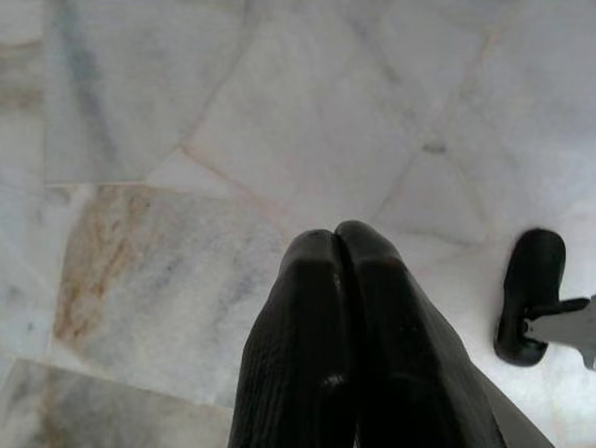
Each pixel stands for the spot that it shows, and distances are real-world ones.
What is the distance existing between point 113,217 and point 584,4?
0.805 meters

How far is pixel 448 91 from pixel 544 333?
0.367 meters

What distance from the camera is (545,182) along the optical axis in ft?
2.011

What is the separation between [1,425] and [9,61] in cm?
63.5

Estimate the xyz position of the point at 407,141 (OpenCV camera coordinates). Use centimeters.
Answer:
(16.9, -12.6, 63.7)

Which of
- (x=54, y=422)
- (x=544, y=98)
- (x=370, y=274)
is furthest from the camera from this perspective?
(x=54, y=422)

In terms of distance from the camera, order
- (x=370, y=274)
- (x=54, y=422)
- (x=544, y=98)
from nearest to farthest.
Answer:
(x=370, y=274), (x=544, y=98), (x=54, y=422)

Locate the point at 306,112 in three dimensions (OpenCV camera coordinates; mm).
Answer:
(15, -176, 659)

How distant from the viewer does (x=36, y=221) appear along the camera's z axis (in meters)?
0.717

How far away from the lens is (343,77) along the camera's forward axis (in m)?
0.652

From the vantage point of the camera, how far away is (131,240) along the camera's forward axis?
0.696 meters

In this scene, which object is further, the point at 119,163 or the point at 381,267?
the point at 119,163

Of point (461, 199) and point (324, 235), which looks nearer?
point (324, 235)

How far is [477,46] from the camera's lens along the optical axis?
626 millimetres

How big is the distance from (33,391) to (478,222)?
779 mm

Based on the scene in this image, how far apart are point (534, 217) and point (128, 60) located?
695 millimetres

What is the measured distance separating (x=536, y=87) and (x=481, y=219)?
0.705ft

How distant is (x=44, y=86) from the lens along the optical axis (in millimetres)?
729

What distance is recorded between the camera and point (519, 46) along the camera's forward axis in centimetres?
61.8

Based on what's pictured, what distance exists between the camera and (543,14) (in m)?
0.615

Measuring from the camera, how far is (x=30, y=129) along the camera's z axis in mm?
727

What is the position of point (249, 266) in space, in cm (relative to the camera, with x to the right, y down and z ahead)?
(-7.6, 6.7, 67.0)

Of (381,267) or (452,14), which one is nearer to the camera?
(381,267)
